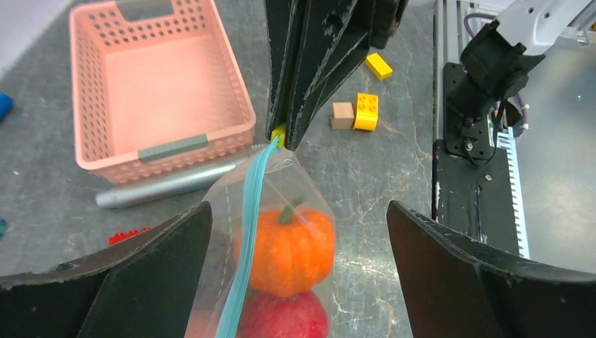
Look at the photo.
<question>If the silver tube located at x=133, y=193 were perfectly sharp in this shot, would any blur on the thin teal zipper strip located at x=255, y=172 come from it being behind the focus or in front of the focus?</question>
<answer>in front of the focus</answer>
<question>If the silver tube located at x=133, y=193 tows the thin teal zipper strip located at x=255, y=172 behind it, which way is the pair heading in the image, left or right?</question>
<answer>left</answer>
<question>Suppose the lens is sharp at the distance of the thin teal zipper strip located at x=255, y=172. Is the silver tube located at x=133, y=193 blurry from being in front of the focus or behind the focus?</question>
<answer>behind the focus</answer>
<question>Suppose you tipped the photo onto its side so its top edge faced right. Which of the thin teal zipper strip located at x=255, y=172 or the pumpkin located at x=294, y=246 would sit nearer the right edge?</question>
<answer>the thin teal zipper strip</answer>
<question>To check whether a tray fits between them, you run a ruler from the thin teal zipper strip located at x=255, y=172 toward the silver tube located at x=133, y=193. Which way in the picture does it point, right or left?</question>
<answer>left</answer>
